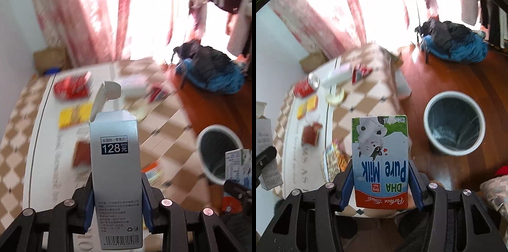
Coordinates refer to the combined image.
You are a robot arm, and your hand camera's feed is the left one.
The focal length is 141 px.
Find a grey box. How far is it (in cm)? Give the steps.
Position in the image: (116, 167)
Edges: (91, 166), (140, 163)
Size in the image = sqrt((140 - 91)^2 + (166 - 163)^2) = 49 px
Actual size ≈ 3.4 cm
Depth = focal length * actual size / size in the image = 141 * 3.4 / 49 = 9.8 cm
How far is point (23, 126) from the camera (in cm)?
36.9
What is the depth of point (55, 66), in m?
1.02
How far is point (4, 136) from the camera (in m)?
0.36
